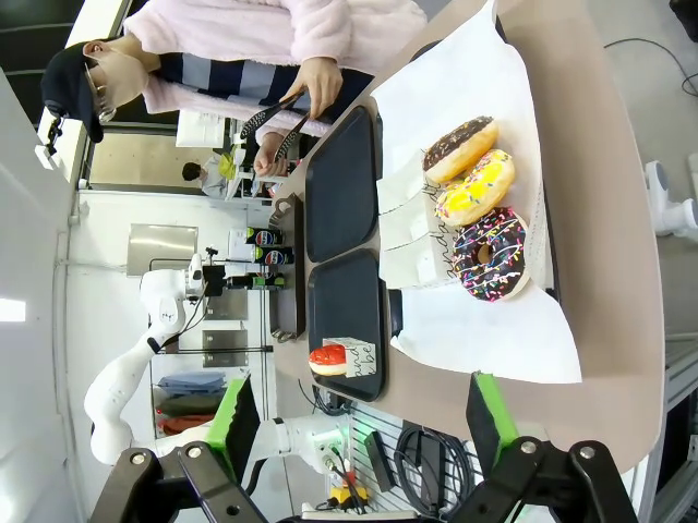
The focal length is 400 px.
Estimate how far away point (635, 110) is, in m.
0.841
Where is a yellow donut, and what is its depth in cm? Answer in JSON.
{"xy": [466, 201], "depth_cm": 34.7}
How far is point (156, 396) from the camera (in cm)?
325.0
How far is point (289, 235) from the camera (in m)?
0.974
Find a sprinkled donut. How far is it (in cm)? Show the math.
Location: (488, 250)
Opposite edges: (487, 214), (492, 301)
Span in pixels = √((492 − 487)² + (301 − 214)²) = 87 px
Physical span ≈ 8.1 cm
Depth = focal length × physical span / span in pixels = 400 × 8.1 / 87 = 37.2 cm
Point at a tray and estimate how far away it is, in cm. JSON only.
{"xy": [345, 288], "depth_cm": 70.1}
